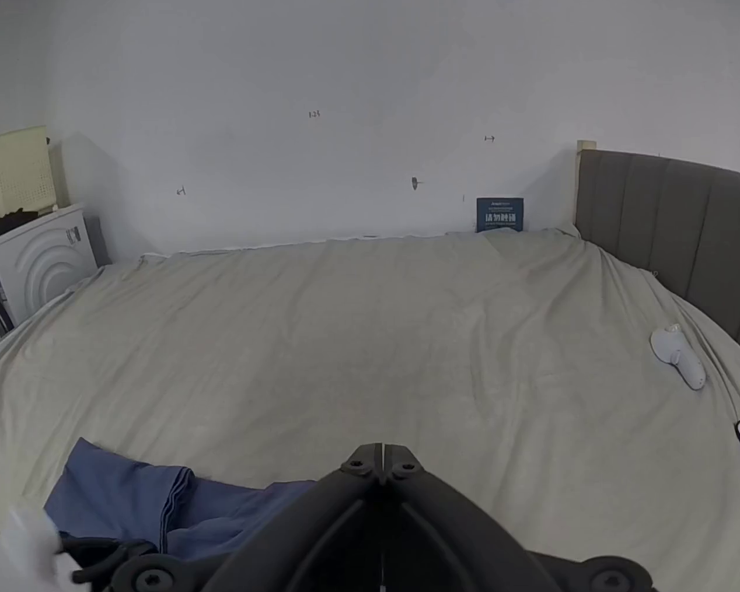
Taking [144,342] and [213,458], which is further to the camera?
[144,342]

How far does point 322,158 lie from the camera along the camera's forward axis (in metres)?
1.135

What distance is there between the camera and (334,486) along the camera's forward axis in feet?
0.268

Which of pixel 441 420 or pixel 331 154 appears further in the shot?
pixel 331 154

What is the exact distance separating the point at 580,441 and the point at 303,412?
0.341 m

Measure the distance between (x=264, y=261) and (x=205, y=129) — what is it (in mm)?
666

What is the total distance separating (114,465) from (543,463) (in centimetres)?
51.3

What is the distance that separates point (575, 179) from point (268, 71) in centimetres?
119.7

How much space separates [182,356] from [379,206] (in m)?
0.867

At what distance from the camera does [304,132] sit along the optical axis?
1100 mm

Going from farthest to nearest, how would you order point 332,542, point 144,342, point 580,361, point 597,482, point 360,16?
point 360,16 → point 144,342 → point 580,361 → point 597,482 → point 332,542

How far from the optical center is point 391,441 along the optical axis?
1.148 feet

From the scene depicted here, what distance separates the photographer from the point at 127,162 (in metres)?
1.208

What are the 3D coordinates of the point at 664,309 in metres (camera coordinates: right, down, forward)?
(0.542, 0.020, 0.452)

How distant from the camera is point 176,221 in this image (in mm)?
1306

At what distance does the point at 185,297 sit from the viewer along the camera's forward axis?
78.5cm

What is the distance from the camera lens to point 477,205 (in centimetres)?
113.7

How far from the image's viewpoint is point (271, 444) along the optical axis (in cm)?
35.7

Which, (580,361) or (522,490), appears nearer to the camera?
(522,490)

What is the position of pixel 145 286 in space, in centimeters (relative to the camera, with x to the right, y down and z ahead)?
(-71.4, -3.5, 90.5)

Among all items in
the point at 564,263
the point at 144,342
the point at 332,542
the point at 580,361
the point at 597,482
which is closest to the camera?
the point at 332,542

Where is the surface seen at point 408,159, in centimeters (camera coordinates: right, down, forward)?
(13.1, -48.2, 110.3)

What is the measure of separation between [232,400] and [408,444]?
0.830ft
